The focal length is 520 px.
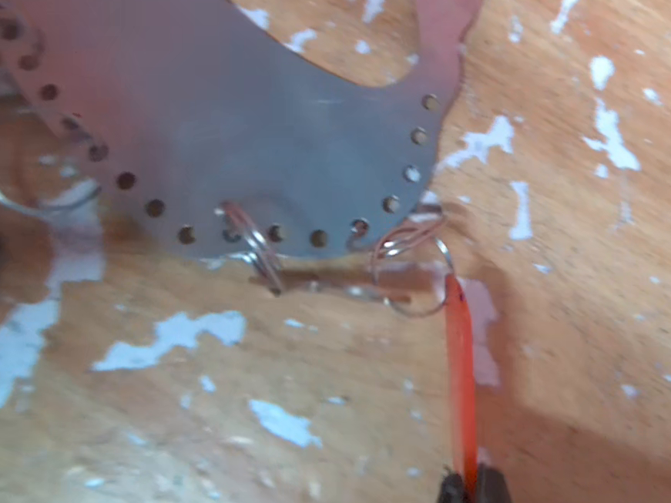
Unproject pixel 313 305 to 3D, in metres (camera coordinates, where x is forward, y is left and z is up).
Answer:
(0.128, 0.004, -0.011)

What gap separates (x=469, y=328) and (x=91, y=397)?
0.271 ft

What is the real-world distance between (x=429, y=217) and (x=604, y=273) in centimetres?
4.7

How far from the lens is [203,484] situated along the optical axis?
12.4 centimetres

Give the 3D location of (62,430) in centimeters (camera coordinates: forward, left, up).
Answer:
(13.1, 5.4, -3.4)

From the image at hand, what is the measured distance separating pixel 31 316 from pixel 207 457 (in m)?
0.049

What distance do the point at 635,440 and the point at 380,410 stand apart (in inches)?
2.35

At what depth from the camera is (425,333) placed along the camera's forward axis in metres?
0.123

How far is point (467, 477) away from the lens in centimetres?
11.1

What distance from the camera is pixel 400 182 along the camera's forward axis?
0.132m

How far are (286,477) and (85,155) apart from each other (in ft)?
0.281

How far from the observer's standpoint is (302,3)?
0.482 ft

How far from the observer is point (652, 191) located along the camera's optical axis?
12.2 cm

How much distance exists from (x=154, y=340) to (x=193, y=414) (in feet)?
0.059

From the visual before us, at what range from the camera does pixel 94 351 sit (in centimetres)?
13.3

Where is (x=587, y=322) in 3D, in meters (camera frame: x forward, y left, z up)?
(0.117, -0.061, -0.017)

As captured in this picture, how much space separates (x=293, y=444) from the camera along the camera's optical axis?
12.2 centimetres

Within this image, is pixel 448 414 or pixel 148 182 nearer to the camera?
pixel 448 414

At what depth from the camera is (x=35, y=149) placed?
14.6cm
